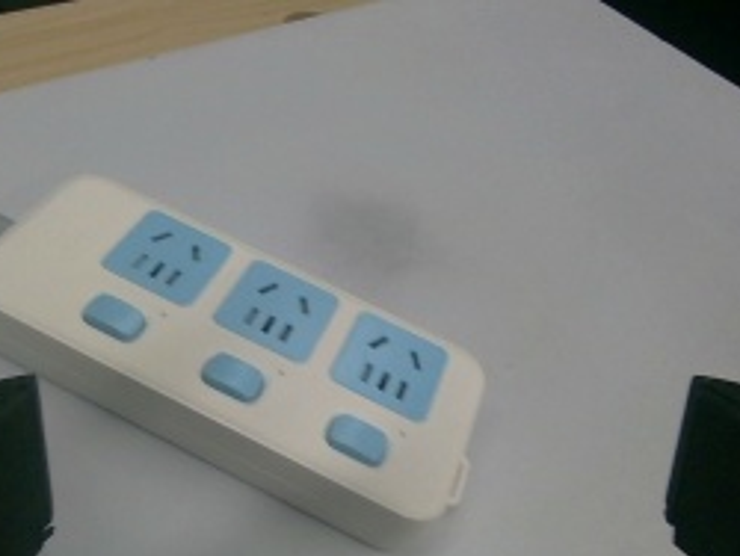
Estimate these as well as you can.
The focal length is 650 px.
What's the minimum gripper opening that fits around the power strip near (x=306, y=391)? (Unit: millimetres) 71 millimetres.
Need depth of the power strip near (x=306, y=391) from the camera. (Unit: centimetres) 20.0 centimetres.
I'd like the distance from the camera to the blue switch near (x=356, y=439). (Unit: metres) 0.194 metres.
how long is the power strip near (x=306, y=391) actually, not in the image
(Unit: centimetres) 16.5 centimetres.
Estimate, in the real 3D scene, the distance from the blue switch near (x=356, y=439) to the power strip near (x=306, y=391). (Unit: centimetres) 2.1 centimetres.
